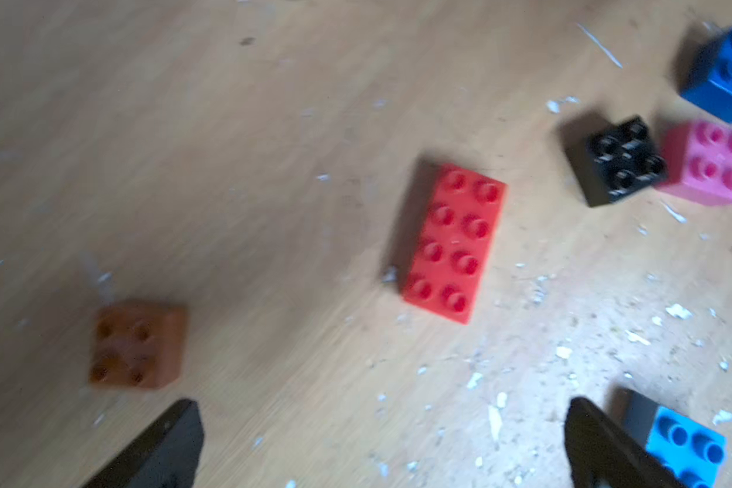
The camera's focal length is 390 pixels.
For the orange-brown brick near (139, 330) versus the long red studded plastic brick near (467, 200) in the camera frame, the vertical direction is down.
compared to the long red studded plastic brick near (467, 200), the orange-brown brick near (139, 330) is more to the left in this shot.
